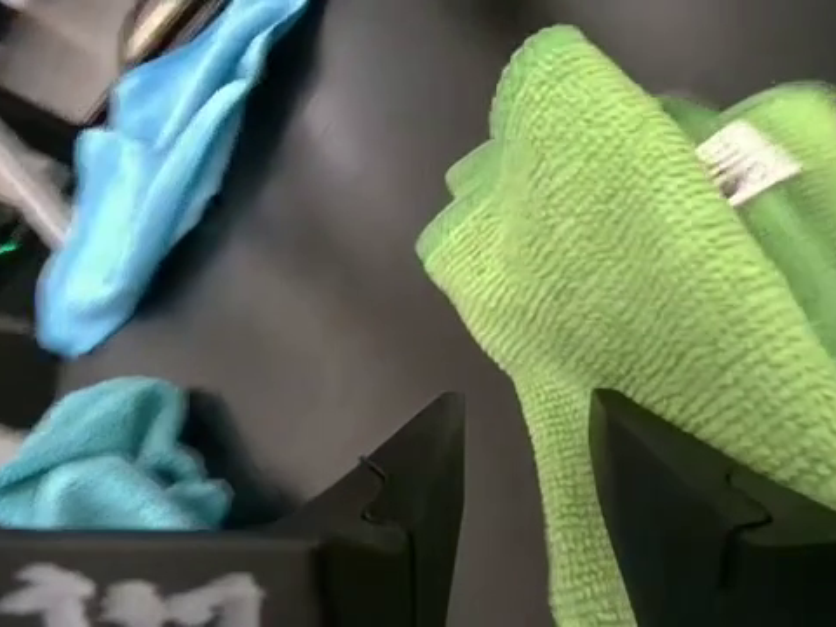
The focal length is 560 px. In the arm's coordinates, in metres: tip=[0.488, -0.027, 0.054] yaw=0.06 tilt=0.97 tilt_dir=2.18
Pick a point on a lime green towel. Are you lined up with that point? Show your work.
Lime green towel: at (559, 507)
Going straight down, the gripper lands at: (548, 423)
Gap right in the picture ≈ -0.002 m
Gap up in the picture ≈ -0.016 m
Picture right, in the arm's axes = (cos(yaw), sin(yaw)) = (cos(0.06), sin(0.06)) = (0.998, 0.060)
Picture up, in the arm's axes = (-sin(yaw), cos(yaw)) = (-0.060, 0.998)
Move = gap right × picture right + gap up × picture up = -0.002 × (0.998, 0.060) + (-0.016) × (-0.060, 0.998) = (-0.001, -0.016) m
Target = tip + move = (0.488, -0.027) + (-0.001, -0.016) = (0.487, -0.043) m
Length of the move = √((-0.001)² + (-0.016)²) = 0.016 m
Lined up (within 0.02 m)? 0.016 < 0.02, so yes
